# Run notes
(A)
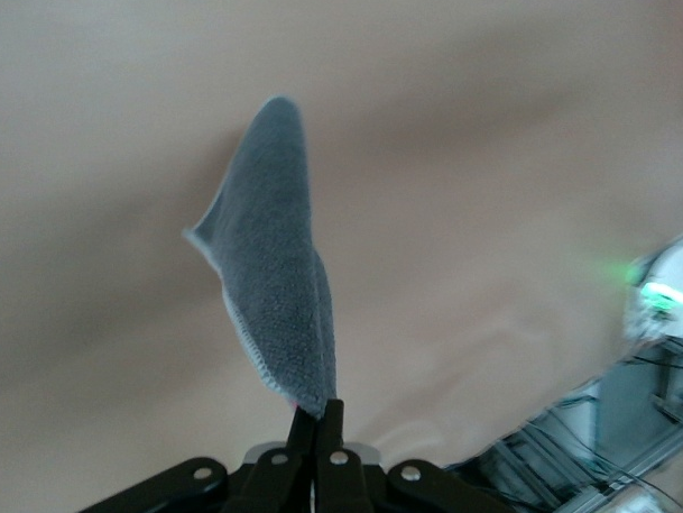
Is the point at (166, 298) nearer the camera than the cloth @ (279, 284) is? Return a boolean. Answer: false
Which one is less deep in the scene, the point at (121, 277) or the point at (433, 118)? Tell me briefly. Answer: It looks like the point at (121, 277) is nearer.
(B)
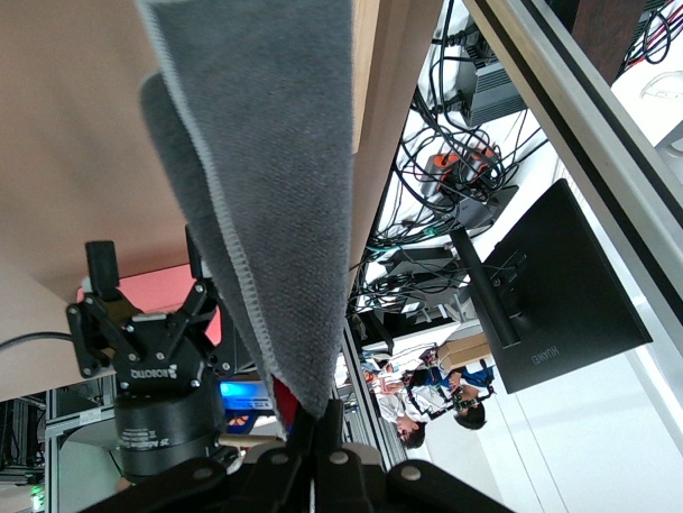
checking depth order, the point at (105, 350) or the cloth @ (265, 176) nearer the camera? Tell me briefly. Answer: The cloth @ (265, 176), I think.
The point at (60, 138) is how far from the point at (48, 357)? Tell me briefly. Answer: Somewhere around 82 centimeters.
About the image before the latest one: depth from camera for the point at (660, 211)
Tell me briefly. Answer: 88 centimeters.
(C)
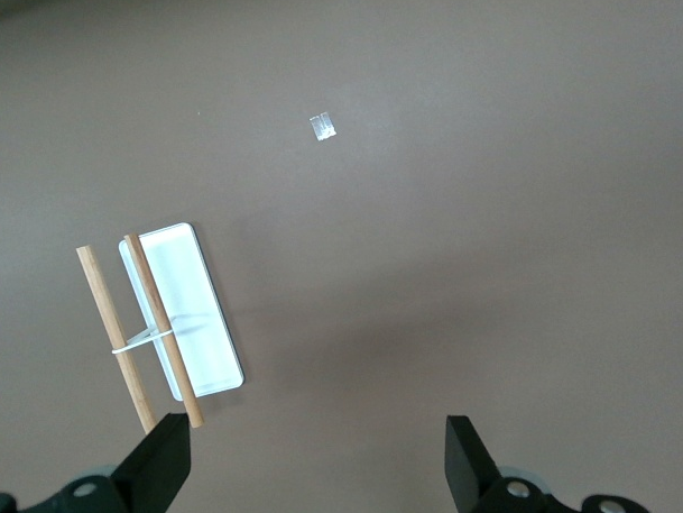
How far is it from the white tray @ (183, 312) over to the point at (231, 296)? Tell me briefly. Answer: About 7 centimeters apart.
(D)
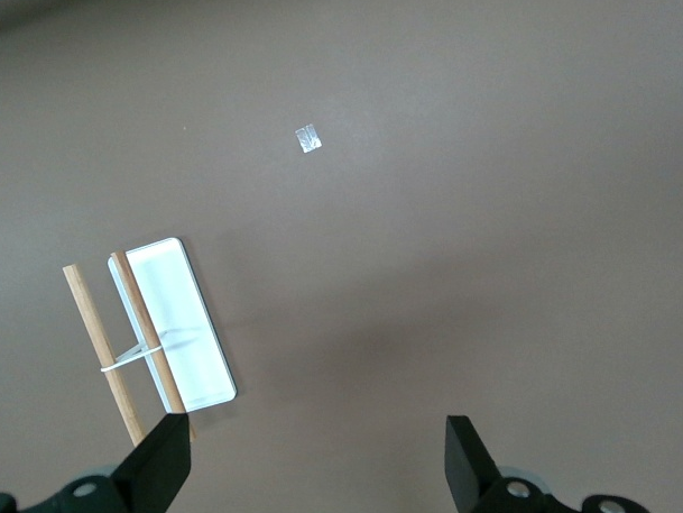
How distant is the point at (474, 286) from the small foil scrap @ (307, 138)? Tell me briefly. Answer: I'd say 29 centimeters.
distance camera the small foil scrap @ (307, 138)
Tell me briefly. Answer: I'd estimate 56 centimeters.
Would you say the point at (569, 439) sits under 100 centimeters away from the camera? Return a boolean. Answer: true
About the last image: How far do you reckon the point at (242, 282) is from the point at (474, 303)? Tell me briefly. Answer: Somewhere around 31 centimeters.
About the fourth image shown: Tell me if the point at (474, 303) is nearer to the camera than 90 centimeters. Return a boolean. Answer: true
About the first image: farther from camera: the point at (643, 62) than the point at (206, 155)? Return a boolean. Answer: true
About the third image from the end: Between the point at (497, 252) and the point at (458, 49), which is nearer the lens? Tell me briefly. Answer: The point at (458, 49) sits closer.
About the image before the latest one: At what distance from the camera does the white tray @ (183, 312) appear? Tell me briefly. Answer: The depth is 60 centimeters.
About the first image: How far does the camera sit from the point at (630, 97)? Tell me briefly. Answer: It's roughly 73 centimeters from the lens.
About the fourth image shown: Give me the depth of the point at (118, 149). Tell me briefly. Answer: Around 57 centimeters.
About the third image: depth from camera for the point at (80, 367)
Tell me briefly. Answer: That's 63 centimeters.
